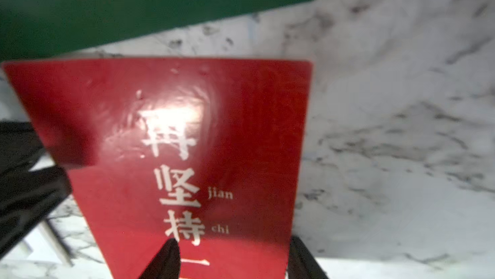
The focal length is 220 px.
What tool-frame translation puts the tip on the red card, in mm?
18 mm to the left / 53 mm up / 3 mm forward.
